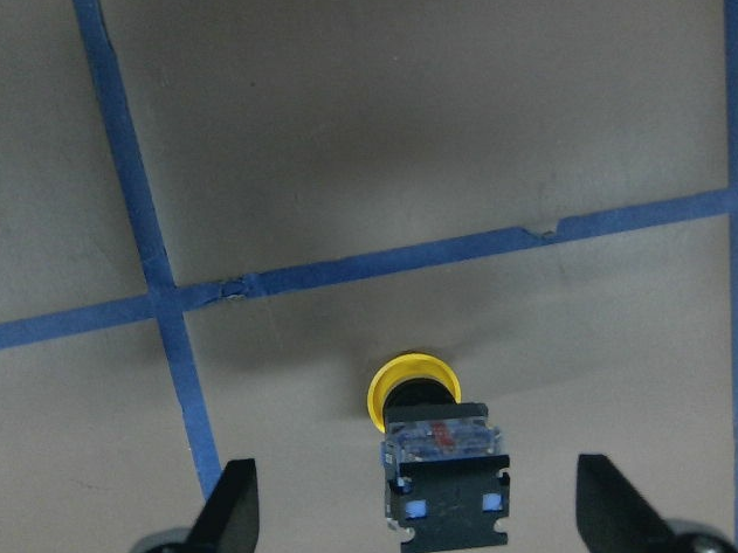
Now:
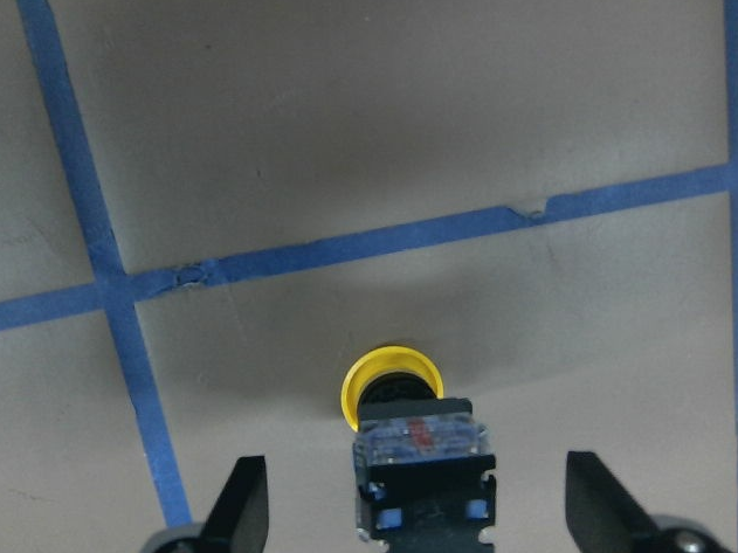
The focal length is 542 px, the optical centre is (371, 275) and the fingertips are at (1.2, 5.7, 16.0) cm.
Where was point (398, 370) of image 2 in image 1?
[420, 375]
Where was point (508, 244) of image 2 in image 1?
[522, 262]
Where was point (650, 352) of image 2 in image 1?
[653, 361]
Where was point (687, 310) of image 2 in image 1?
[688, 323]
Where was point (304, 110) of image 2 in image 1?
[337, 141]
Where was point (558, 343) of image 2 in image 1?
[567, 351]
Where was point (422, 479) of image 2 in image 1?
[445, 475]
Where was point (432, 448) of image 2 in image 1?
[453, 448]
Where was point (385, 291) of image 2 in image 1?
[408, 304]
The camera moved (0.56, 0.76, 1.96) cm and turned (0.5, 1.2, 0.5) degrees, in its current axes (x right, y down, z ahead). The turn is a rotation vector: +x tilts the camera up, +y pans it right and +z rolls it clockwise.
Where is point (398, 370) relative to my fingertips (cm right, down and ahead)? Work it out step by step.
In image 1: (420, 375)
Lens distortion: small
Corrected for the turn = (420, 375) rotated by (-0.5, -1.2, -0.5) degrees = (410, 379)
Shift in x = 410 - 398 = 12 px
Pixels from centre = 410 - 371 = 39 px
Depth = (focal length * move right - pixels from centre * move ahead) / shift = (542 * 0.56 - 39 * 1.96) / 12 = (303.52 - 76.44) / 12 = 227.08 / 12 = 18.9 cm
Right of the camera = (x - centre x) * depth / focal length = (398 - 371) * 18.9 / 542 = 0.9 cm
Down from the camera = (y - centre y) * depth / focal length = (370 - 275) * 18.9 / 542 = 3.3 cm
From the fingertips = (right, down, depth) - fingertips = (0.9, 3.3, 18.9) - (1.2, 5.7, 16.0) = (-0.3, -2.4, 2.9) cm
If I closed now, would that point be between the fingertips? no
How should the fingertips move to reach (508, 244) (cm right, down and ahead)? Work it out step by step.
In image 1: (522, 262)
Lens distortion: small
Corrected for the turn = (522, 262) rotated by (-0.5, -1.2, -0.5) degrees = (510, 266)
Shift in y = 266 - 244 = 22 px
Pixels from centre = 266 - 275 = -9 px
Depth = (focal length * move down - pixels from centre * move ahead) / shift = (542 * 0.76 - (-9) * 1.96) / 22 = (411.92 - (-17.64)) / 22 = 429.56 / 22 = 19.5 cm
Right of the camera = (x - centre x) * depth / focal length = (508 - 371) * 19.5 / 542 = 4.9 cm
Down from the camera = (y - centre y) * depth / focal length = (244 - 275) * 19.5 / 542 = -1.1 cm
From the fingertips = (right, down, depth) - fingertips = (4.9, -1.1, 19.5) - (1.2, 5.7, 16.0) = (3.7, -6.8, 3.5) cm
If I closed now, would that point be between the fingertips? no
